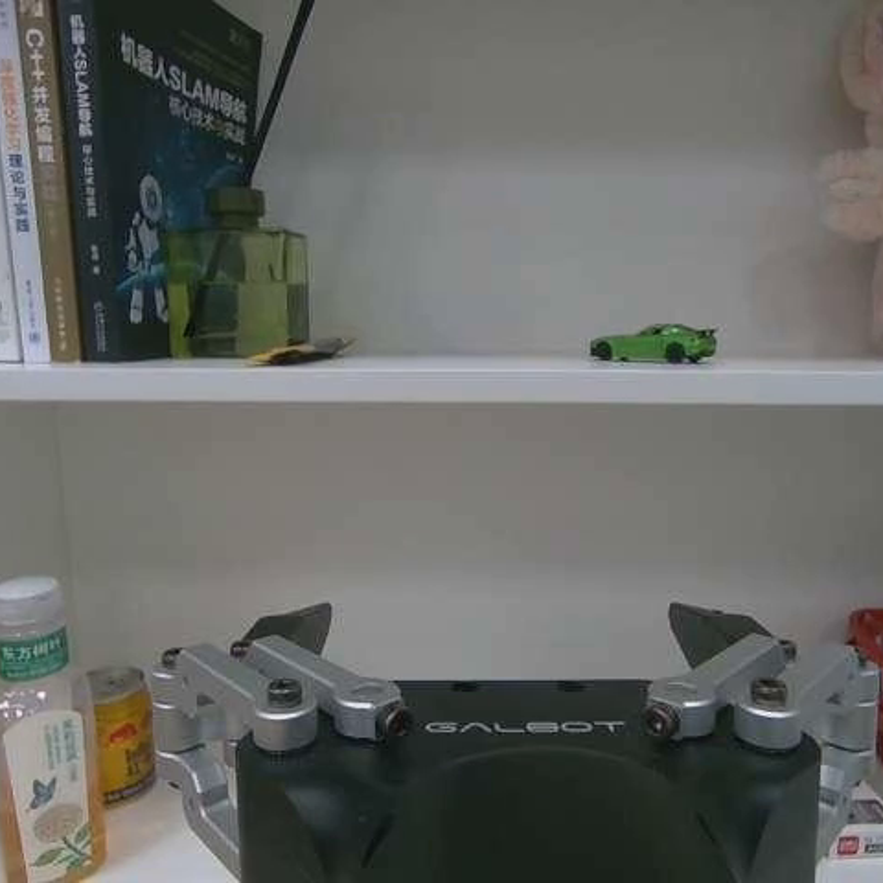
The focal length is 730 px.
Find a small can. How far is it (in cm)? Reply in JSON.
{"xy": [120, 688], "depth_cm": 56.8}
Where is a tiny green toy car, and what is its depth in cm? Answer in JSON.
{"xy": [676, 344], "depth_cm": 45.4}
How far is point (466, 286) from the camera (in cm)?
62.3
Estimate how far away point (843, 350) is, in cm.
62.4
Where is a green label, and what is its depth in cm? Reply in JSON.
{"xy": [30, 657], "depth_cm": 45.4}
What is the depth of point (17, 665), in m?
0.452
